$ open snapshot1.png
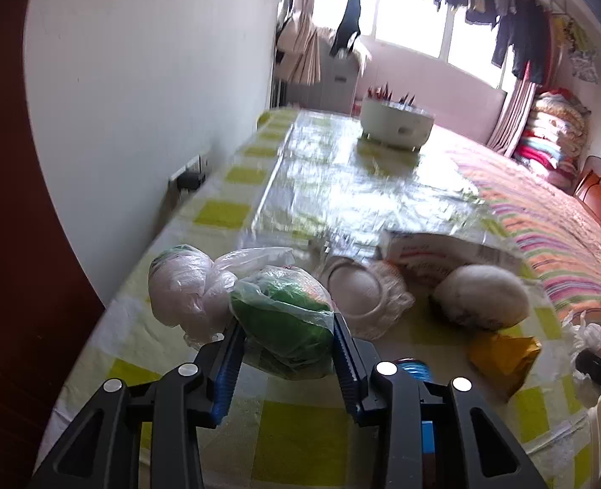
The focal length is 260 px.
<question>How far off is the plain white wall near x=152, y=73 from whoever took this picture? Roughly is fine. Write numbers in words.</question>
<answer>Fifteen inches.</answer>
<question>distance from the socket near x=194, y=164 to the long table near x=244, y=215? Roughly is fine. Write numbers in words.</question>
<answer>Twenty inches.</answer>
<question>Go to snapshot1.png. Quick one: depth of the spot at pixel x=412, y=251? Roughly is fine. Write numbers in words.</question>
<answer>Nine inches.</answer>
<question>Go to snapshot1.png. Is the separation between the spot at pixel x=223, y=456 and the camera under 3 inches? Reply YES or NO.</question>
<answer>NO.</answer>
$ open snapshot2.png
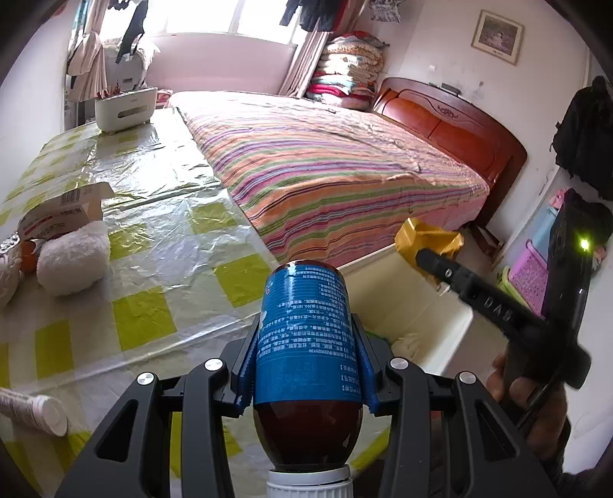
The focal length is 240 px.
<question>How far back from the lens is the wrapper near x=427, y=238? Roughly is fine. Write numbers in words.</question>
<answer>Eight inches.</answer>
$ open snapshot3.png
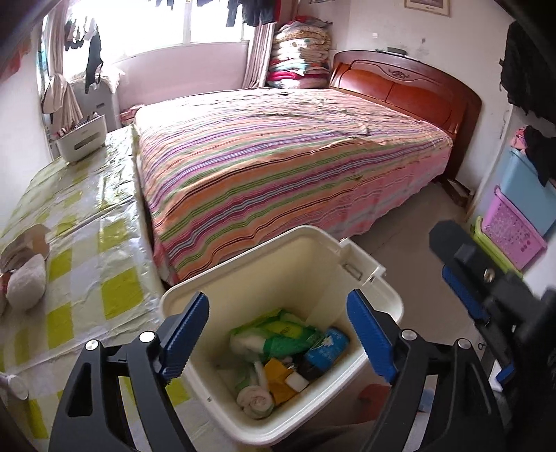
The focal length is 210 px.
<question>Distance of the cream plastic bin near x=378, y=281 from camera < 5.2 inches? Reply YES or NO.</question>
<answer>NO.</answer>
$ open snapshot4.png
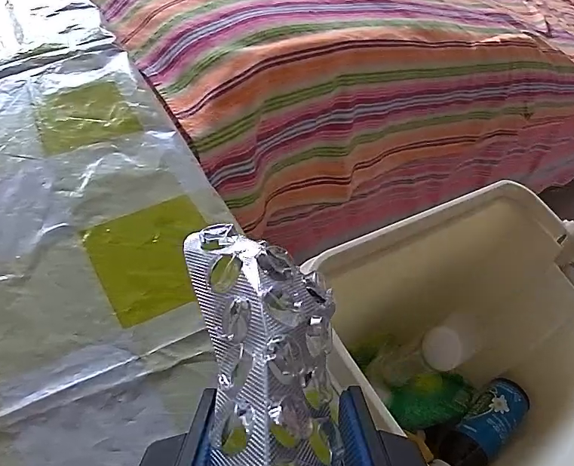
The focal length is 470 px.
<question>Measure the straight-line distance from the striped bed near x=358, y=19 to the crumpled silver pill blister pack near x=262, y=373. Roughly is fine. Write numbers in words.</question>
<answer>Sixteen inches.</answer>
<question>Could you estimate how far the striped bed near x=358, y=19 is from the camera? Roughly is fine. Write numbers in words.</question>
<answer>Sixteen inches.</answer>
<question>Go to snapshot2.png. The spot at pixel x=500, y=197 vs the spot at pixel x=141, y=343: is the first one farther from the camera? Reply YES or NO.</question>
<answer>YES.</answer>
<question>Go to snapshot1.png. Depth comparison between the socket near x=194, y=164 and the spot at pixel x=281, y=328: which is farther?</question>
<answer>The socket near x=194, y=164.</answer>
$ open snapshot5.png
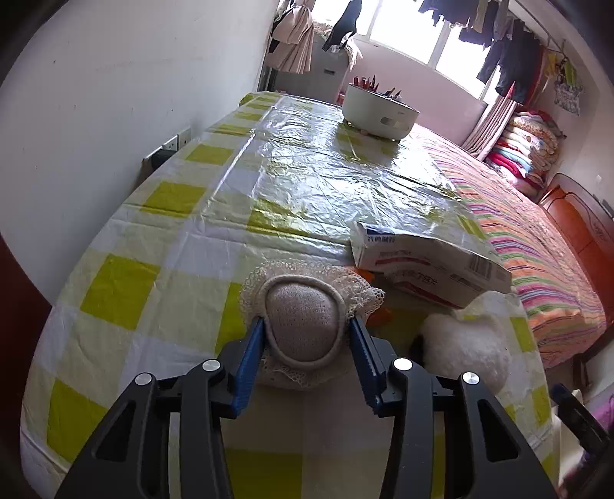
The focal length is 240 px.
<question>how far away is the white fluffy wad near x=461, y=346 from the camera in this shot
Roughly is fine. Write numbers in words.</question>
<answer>Five inches.</answer>
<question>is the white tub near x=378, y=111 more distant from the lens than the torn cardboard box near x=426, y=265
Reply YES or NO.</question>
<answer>YES.</answer>
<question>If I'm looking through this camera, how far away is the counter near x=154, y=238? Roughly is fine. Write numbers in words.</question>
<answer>Seven inches.</answer>
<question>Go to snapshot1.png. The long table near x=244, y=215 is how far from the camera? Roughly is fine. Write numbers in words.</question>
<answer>Twelve inches.</answer>
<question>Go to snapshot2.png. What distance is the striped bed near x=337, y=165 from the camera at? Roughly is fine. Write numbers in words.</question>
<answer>Twenty inches.</answer>
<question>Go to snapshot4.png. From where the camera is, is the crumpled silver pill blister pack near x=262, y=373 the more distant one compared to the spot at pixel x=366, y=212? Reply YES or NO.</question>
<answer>NO.</answer>
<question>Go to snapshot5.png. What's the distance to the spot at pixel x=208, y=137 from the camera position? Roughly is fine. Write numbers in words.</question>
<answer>Twelve inches.</answer>
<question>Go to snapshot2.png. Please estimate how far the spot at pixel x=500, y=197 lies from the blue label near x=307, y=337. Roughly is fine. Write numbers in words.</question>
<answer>Eighty-eight inches.</answer>
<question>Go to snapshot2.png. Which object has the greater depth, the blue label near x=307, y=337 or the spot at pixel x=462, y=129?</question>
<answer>The spot at pixel x=462, y=129.</answer>
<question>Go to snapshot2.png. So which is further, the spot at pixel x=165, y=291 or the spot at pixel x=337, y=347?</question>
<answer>The spot at pixel x=165, y=291.</answer>
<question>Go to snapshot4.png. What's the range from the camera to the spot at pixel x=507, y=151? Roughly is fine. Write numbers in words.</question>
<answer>Twenty-five inches.</answer>
